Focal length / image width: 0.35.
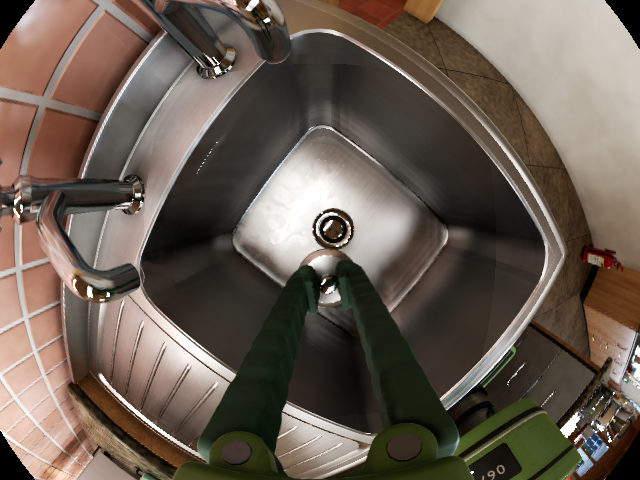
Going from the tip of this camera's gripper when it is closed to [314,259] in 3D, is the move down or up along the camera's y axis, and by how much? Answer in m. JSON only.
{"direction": "up", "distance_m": 0.024}

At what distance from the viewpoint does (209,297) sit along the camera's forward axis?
1.026ft

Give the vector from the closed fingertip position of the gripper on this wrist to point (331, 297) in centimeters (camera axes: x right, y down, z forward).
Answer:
(0.5, 1.9, 1.3)

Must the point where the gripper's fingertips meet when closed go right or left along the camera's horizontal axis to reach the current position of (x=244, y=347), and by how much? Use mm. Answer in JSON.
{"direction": "left", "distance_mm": 114}

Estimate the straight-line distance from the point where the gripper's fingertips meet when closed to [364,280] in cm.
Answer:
5.9

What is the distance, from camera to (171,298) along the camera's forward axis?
252 millimetres

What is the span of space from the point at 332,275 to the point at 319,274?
0.046ft

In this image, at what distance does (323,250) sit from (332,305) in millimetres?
64

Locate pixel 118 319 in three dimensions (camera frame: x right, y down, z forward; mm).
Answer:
(-310, 122, 231)

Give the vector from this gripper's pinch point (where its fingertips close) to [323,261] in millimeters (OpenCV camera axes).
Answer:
(-4, -22, 7)

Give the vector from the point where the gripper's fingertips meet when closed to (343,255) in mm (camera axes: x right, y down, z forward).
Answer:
(17, -28, 8)

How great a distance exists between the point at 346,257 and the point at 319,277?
36 millimetres

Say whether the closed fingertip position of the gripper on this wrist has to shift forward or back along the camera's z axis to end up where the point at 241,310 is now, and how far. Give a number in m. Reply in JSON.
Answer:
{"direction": "forward", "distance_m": 0.113}

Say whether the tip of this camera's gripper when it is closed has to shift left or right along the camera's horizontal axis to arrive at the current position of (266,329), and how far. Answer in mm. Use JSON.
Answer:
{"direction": "left", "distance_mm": 39}

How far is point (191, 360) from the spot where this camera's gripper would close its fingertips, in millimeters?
215

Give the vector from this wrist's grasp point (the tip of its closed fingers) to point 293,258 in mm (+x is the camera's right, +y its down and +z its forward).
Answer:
(-67, -3, 265)

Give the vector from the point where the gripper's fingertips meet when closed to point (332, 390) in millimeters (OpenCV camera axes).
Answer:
(12, 199, 77)

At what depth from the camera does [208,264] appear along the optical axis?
376 millimetres

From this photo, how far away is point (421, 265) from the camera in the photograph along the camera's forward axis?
0.49 meters

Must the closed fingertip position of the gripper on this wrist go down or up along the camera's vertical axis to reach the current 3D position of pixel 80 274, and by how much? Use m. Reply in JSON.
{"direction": "up", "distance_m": 0.024}
